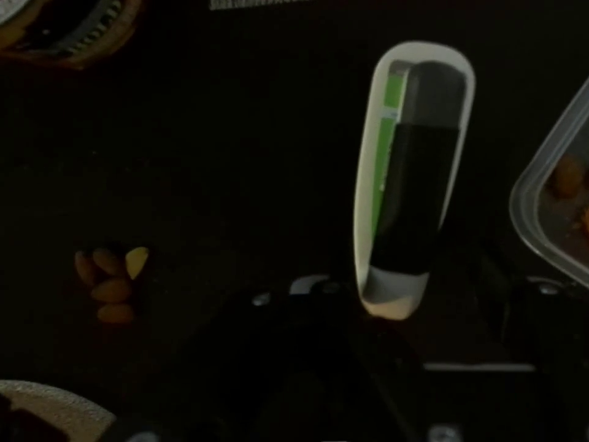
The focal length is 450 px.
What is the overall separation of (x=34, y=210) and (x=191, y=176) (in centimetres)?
7.8

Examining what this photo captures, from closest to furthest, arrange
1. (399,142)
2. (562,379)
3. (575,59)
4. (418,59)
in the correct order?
1. (562,379)
2. (399,142)
3. (418,59)
4. (575,59)

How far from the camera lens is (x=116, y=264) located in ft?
0.726

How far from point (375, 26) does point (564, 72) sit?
8.3cm

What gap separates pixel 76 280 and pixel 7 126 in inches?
3.05

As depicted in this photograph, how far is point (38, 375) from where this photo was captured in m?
0.239

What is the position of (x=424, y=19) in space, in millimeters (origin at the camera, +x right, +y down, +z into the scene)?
(55, -85, 187)

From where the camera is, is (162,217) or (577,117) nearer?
(577,117)

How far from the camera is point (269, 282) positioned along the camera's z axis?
0.706ft

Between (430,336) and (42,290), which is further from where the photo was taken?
(42,290)

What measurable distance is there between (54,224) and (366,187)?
154mm

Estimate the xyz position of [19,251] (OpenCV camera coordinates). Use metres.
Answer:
(-0.131, 0.015, 0.228)

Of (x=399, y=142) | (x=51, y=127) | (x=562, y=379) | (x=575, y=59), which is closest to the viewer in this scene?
(x=562, y=379)

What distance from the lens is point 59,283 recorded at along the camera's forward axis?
9.00 inches

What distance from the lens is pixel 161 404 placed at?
8.6cm

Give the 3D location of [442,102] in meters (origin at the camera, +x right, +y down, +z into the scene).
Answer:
(0.045, -0.036, 0.133)

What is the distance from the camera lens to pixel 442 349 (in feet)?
0.686

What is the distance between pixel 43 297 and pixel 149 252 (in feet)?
0.194

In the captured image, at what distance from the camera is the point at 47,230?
225mm

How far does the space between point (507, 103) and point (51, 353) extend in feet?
0.812

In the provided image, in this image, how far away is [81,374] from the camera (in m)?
0.235

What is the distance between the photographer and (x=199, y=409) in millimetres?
84

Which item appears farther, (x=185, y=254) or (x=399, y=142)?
(x=185, y=254)
